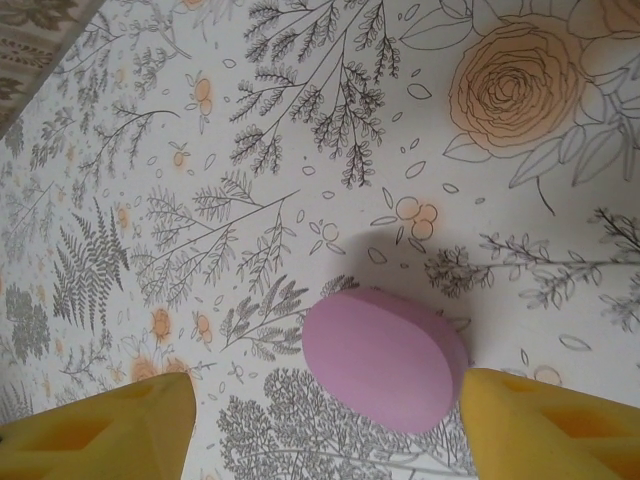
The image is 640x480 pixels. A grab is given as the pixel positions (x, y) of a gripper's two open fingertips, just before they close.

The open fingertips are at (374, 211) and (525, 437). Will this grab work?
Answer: No

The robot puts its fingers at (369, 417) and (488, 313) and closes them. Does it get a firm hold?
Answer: Yes

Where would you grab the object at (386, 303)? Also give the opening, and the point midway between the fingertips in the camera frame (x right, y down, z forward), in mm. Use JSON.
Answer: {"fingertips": [[305, 298], [520, 384]], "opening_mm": 87, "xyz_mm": [27, 36, 146]}

